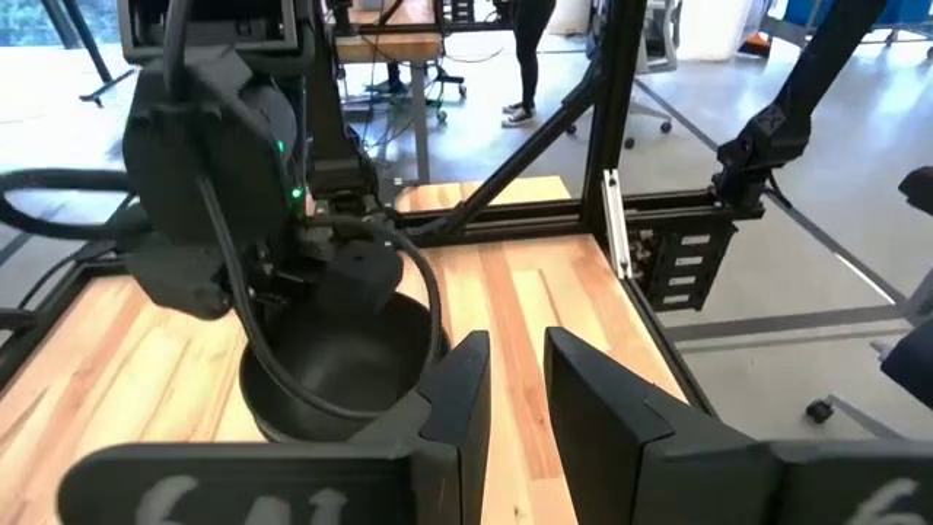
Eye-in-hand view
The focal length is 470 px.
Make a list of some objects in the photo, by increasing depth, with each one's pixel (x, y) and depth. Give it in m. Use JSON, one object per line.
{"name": "wooden desk", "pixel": [120, 366], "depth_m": 0.529}
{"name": "wooden desk", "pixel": [424, 47], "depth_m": 1.698}
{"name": "office chair", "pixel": [661, 28], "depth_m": 2.689}
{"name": "office chair", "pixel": [442, 75], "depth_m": 3.409}

